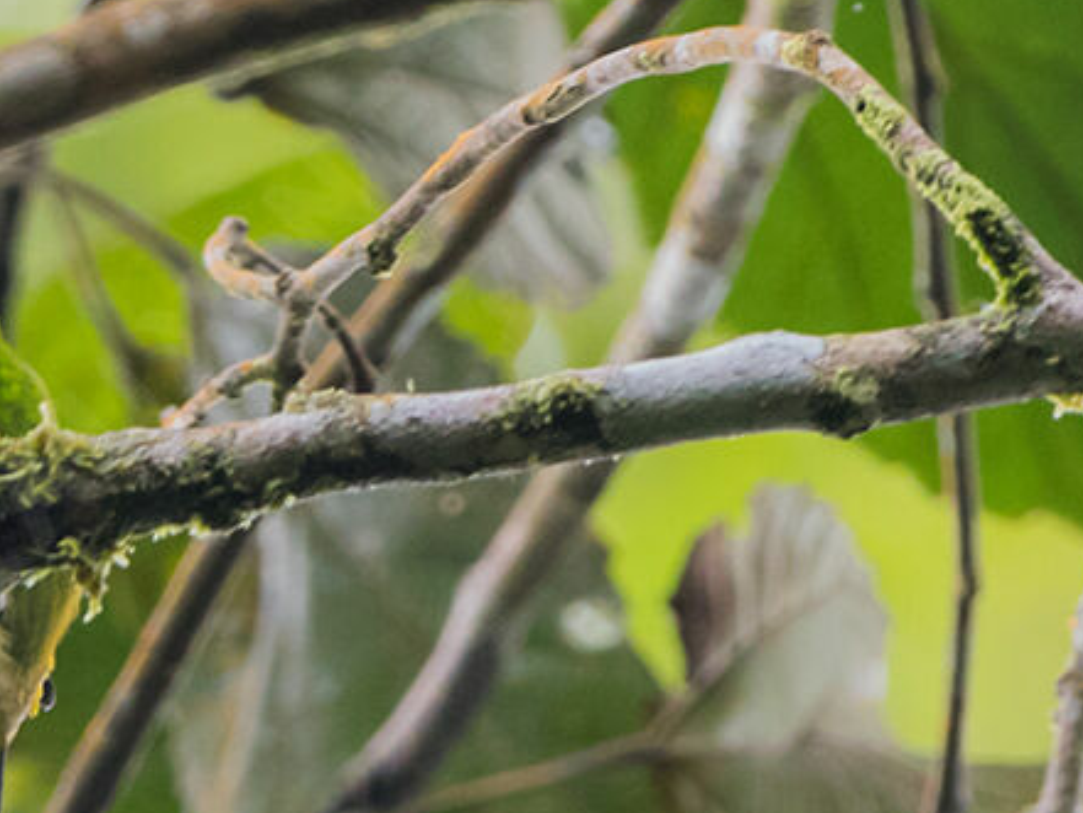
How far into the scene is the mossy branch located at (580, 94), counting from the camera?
46 cm
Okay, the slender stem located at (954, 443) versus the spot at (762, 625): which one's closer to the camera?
the slender stem located at (954, 443)
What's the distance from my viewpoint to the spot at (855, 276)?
76 cm
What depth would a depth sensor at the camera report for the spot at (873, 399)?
44 cm
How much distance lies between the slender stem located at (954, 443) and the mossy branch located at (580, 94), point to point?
21 cm
